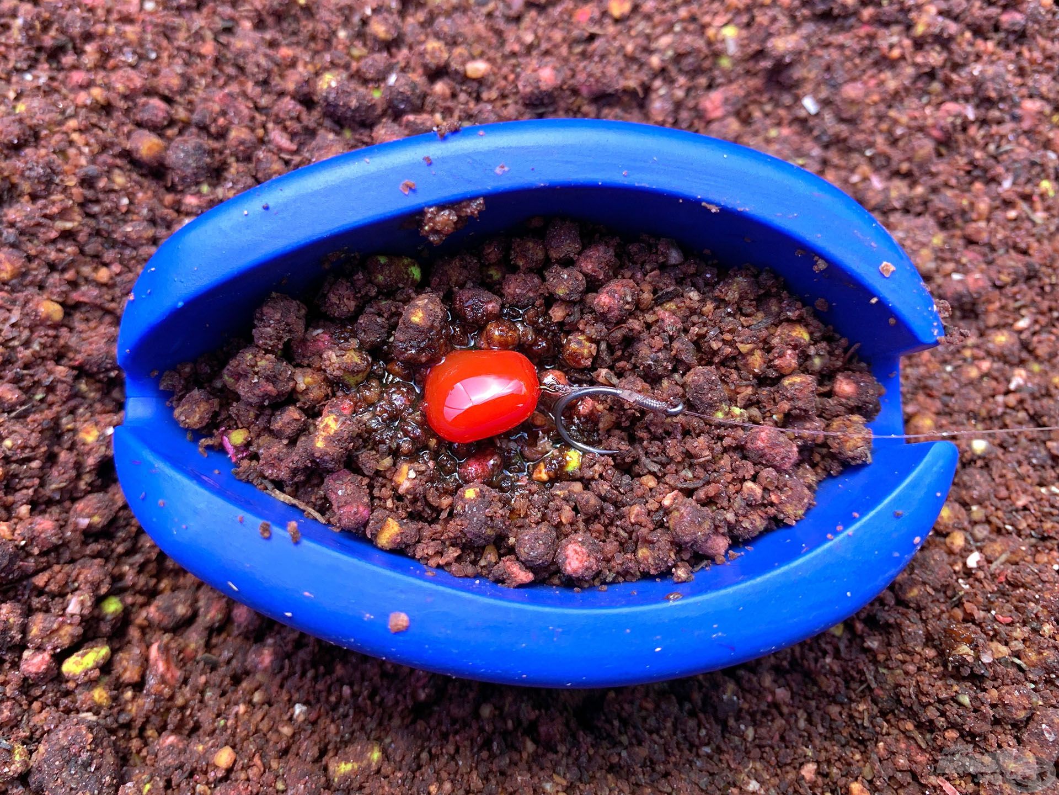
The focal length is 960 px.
depth from camera for the glossy red bait at pixel (480, 393)
Answer in centimeters. Digits only. Answer: 7.4
Find the distance between the method feeder mould at pixel (521, 190) and the camera. Answer in centimeters. Digits only. Answer: 7.2
Estimate how far from the lens the spot at (1055, 596) is. Answer in centimeters. Digits only. Answer: 8.1
